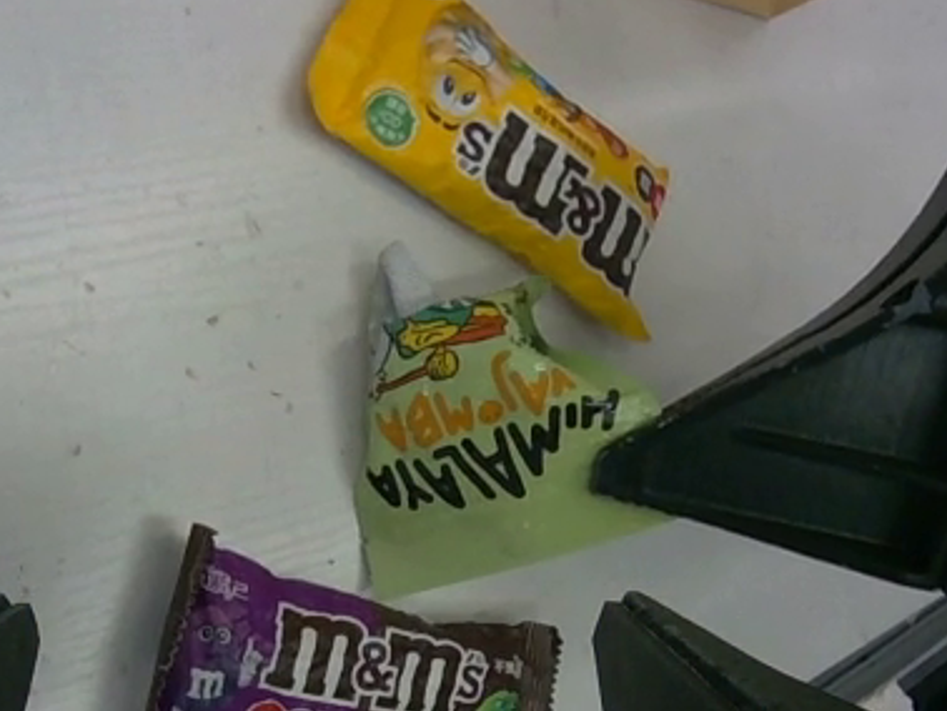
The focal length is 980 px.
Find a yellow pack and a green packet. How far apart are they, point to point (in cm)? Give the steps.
Yellow pack: pixel (417, 81), depth ~ 27.5 cm
Green packet: pixel (487, 419), depth ~ 25.4 cm
Gap in the image plane ~ 9.9 cm
Depth gap = 27.5 - 25.4 = 2.1 cm
Straight-line distance = sqrt(gap in the image plane**2 + depth gap**2) = sqrt(9.9**2 + 2.1**2) = 10.1 cm
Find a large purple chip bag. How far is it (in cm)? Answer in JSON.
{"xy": [286, 677], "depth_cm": 24.7}
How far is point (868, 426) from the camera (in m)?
0.227
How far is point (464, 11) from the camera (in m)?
0.282
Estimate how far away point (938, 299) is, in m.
0.213
